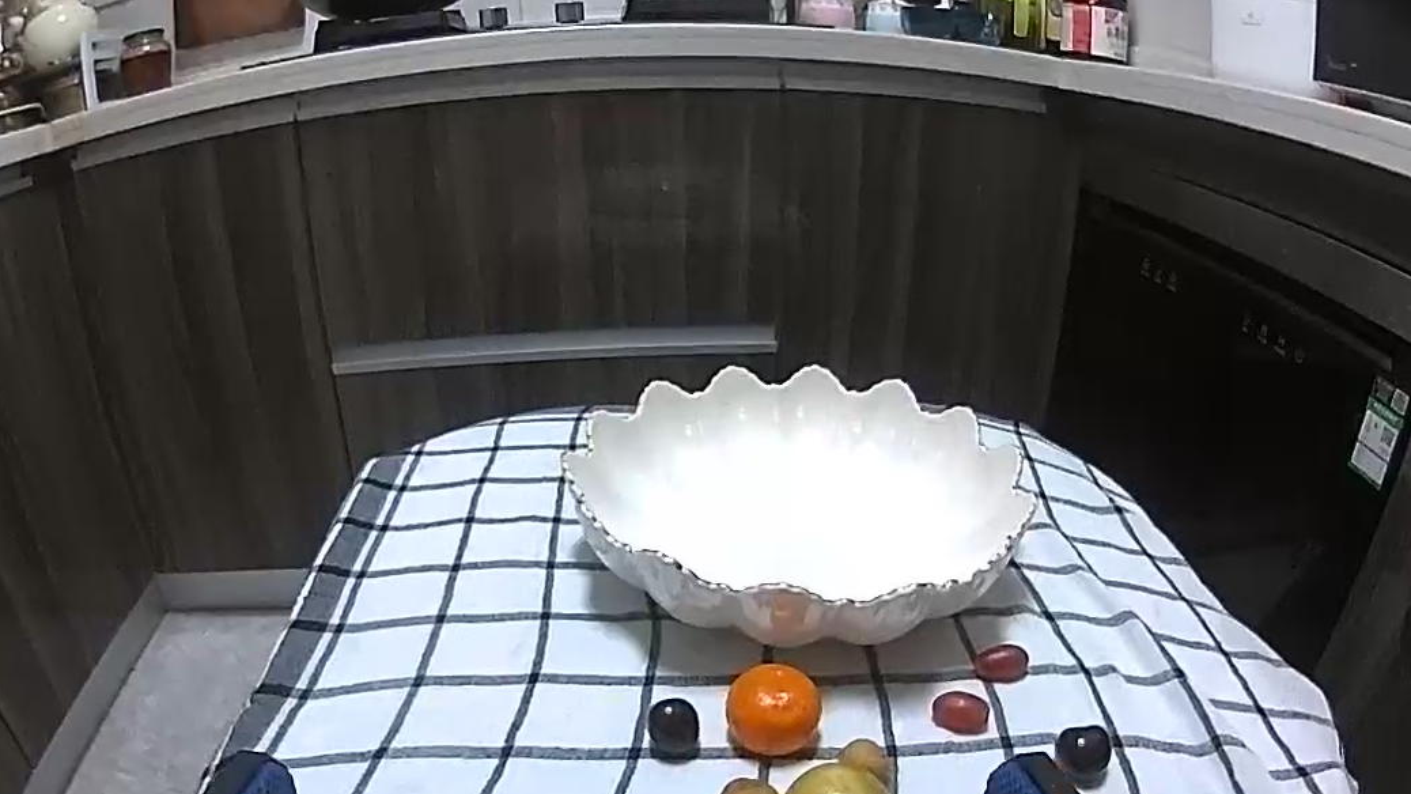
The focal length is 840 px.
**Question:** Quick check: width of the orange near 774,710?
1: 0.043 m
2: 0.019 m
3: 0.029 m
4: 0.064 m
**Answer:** 1: 0.043 m

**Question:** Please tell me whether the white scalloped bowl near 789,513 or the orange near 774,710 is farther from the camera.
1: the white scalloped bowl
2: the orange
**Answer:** 1: the white scalloped bowl

